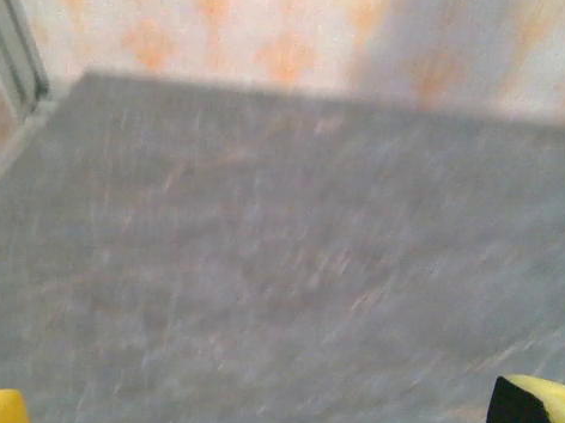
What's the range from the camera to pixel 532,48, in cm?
Looks like 44 cm.
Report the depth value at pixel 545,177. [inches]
That's 17 in.
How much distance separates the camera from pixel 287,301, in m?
Its depth is about 0.32 m.
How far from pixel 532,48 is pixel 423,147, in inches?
Around 5 in, point to point.
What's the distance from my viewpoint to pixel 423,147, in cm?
44 cm from the camera.
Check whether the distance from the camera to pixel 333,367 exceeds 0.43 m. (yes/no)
No.
